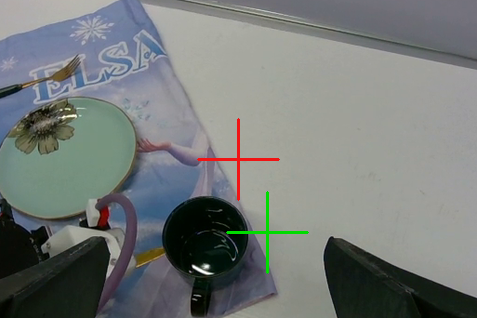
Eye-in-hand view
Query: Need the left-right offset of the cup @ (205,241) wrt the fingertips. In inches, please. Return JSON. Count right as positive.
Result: {"right_in": -0.4}
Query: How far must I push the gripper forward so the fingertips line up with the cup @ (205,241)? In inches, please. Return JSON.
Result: {"value_in": 6.5}
